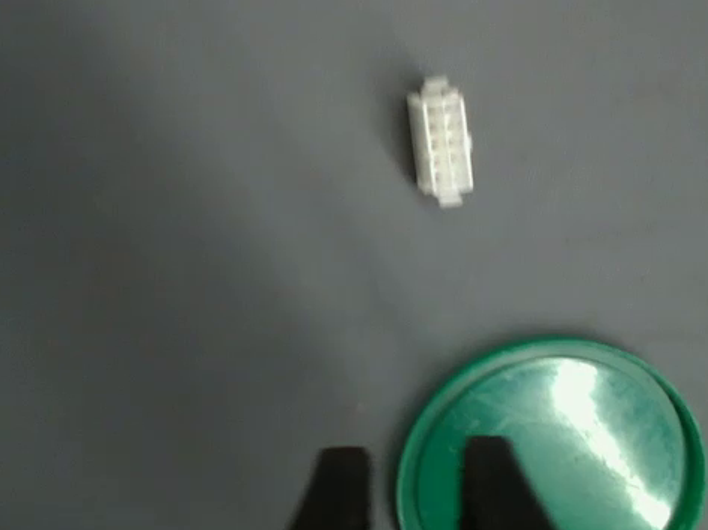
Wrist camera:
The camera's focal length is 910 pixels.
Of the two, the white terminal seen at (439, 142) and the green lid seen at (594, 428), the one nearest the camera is the white terminal.
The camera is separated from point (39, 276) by 24.0cm.
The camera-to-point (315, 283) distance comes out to 24.3cm.
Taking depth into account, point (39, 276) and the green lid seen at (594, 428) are 15.5cm apart.
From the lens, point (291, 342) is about 24.6cm away.
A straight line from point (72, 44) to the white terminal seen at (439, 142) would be 9.5cm long.
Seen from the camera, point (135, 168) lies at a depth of 23.5cm.
